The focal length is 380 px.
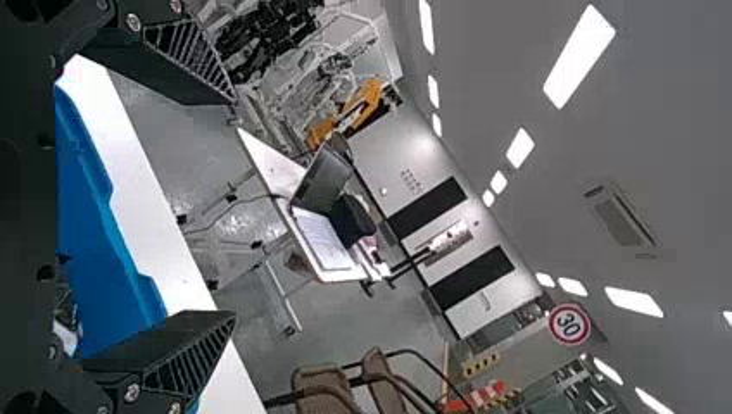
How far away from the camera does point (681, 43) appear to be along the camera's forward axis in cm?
205.6

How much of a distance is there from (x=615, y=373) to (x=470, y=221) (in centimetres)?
438.2

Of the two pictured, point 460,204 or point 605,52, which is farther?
point 460,204

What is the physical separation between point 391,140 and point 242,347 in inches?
313.52

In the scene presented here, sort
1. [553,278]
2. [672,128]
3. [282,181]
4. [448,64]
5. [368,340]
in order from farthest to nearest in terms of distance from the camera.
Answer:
[553,278] > [448,64] > [368,340] > [672,128] > [282,181]

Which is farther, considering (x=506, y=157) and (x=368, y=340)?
(x=506, y=157)

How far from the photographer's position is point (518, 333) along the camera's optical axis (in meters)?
7.651

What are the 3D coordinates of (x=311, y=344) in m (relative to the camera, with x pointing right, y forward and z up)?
(-0.411, 2.547, -0.948)

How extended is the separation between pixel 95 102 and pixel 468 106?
6231 mm

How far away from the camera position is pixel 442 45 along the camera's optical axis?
5.613 m

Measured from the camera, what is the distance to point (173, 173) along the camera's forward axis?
2.253 m

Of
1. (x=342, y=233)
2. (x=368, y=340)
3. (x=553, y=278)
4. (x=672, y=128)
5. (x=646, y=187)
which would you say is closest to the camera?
(x=342, y=233)

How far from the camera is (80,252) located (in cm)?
30.5

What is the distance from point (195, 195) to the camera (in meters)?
2.309

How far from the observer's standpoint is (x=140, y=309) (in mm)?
290

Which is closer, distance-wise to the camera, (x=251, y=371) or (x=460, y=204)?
(x=251, y=371)

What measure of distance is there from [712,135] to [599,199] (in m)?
1.739

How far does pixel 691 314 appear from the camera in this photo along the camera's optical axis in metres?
3.659

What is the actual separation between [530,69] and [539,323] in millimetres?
5573

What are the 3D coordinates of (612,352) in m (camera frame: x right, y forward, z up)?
(4.609, 7.137, -2.841)

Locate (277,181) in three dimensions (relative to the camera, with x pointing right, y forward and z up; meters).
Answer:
(-0.322, 1.273, 0.079)

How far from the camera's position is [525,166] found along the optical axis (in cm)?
550.8

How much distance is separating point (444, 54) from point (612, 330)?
5.398 m
